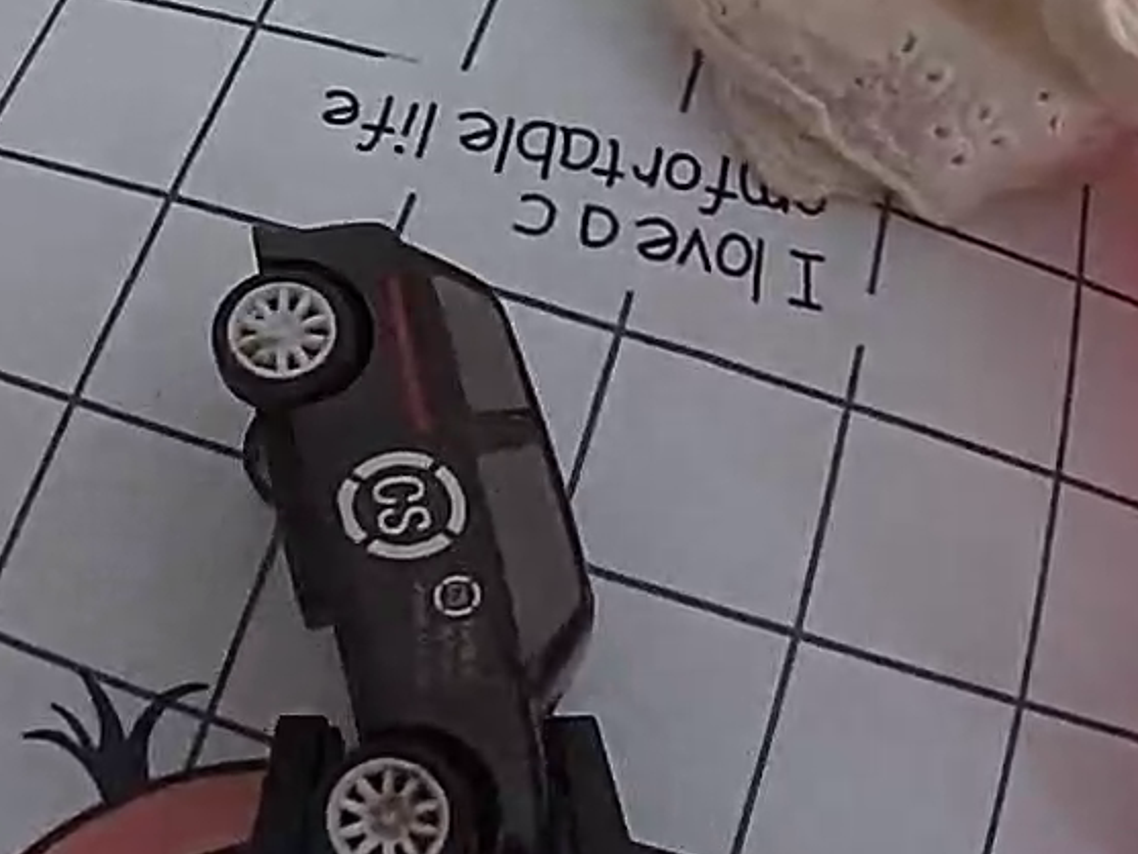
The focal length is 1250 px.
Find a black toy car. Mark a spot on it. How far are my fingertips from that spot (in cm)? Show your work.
Where the fingertips would meet: at (414, 763), depth ≈ 13.1 cm
Black toy car: at (399, 446), depth ≈ 11.1 cm
Forward = object depth − fingertip depth = 11.1 − 13.1 = -2.0 cm
Right of the fingertips ≈ -0.1 cm
Down from the fingertips ≈ -3.4 cm
Total distance = √(forward² + right² + down²) = √((-2.0)² + (-0.1)² + (-3.4)²) = 3.9 cm
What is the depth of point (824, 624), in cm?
14.4
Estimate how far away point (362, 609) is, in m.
0.108
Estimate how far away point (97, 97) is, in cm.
17.1
